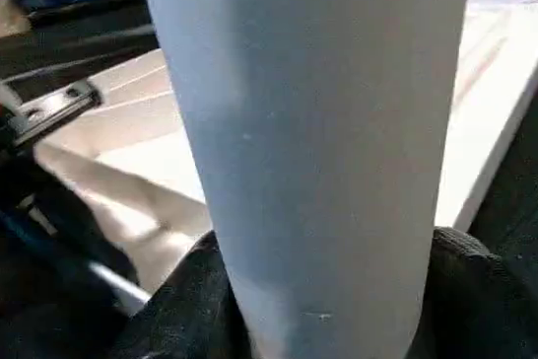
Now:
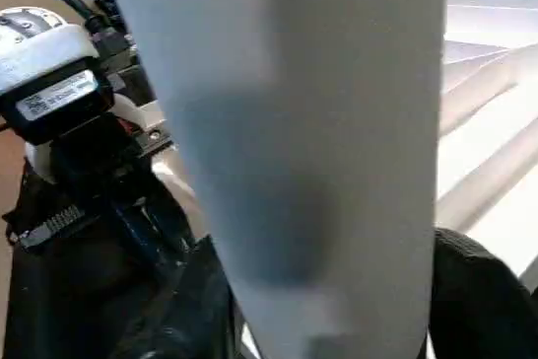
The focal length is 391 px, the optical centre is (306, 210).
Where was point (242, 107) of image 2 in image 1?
moved
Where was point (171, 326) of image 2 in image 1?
on the gripper
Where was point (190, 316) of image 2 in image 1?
on the gripper
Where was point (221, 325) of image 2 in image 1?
on the gripper
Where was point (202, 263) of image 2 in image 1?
on the gripper
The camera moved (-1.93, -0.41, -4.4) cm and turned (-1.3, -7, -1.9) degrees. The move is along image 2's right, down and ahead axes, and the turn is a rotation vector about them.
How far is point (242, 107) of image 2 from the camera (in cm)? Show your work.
Same point in image 1: it moved, so can't triangulate
Depth by eye: about 4.3 cm
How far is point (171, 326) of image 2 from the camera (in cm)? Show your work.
Same point in image 1: it moves with the camera, so can't triangulate
Depth by eye: about 6.3 cm
